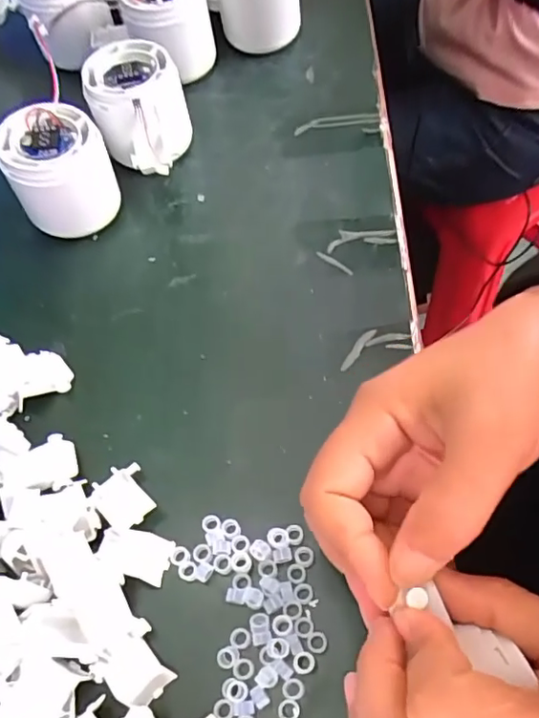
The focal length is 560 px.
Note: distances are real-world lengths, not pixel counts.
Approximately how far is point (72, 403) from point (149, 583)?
0.365ft

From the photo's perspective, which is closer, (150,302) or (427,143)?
(150,302)

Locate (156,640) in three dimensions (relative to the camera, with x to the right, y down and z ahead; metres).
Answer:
(-0.050, 0.127, 0.236)

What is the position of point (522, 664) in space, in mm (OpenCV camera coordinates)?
(84, 101, 164)

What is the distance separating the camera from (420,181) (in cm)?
74.0

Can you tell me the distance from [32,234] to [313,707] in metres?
0.320

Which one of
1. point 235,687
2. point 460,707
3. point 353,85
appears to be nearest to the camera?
point 460,707

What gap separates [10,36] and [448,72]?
47.4cm

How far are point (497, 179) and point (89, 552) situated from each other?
693 mm

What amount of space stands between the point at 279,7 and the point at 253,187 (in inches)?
5.68

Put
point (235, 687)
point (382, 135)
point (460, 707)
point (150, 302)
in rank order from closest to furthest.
point (460, 707) < point (235, 687) < point (150, 302) < point (382, 135)

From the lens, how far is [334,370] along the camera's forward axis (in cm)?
30.3

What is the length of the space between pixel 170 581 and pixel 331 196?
0.832 ft

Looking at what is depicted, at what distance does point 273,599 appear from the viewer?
23.5 cm

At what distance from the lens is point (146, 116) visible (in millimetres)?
374

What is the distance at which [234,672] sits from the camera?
0.221 m

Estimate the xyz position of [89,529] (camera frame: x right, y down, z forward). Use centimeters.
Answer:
(-8.5, 8.4, 26.3)

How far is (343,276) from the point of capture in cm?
34.1

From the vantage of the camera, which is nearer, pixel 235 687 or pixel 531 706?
pixel 531 706

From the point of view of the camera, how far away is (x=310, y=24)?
0.465 metres

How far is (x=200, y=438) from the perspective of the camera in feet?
0.951

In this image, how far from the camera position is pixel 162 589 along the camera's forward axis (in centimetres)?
24.7

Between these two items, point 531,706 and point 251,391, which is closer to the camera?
point 531,706
